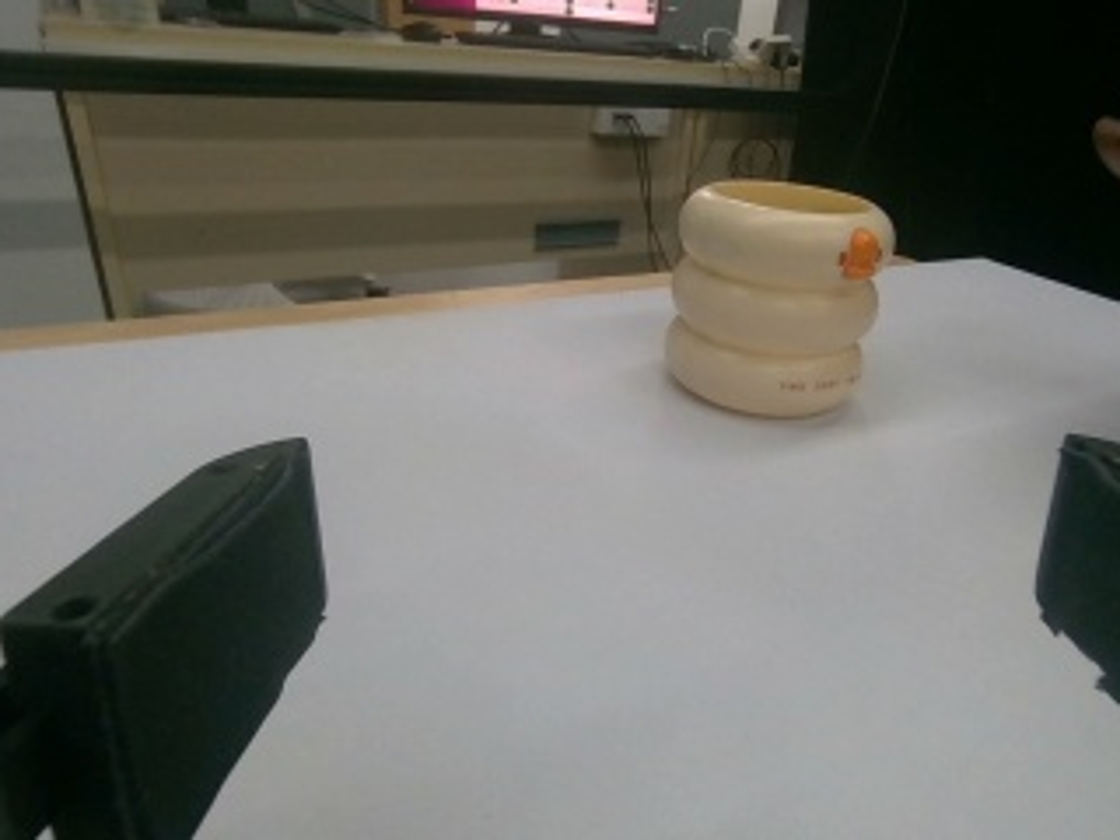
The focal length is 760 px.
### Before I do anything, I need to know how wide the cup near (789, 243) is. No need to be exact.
4 inches

